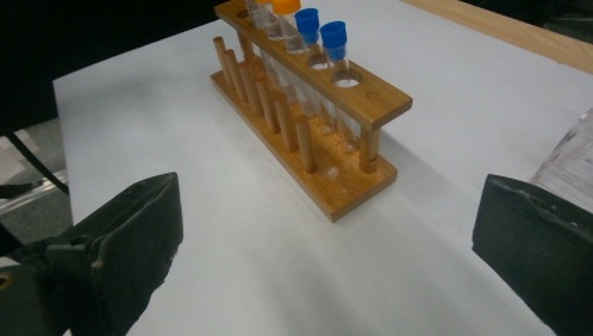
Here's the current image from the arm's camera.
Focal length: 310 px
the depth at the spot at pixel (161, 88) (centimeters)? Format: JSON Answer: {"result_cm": 38.8}
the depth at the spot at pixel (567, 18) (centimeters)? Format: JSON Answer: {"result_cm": 149.7}
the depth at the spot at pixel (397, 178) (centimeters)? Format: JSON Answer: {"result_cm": 25.7}
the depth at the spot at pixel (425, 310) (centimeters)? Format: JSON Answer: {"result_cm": 19.0}
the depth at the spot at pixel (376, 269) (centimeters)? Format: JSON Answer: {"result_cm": 21.1}
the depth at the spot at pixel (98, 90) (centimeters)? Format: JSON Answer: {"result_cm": 40.5}
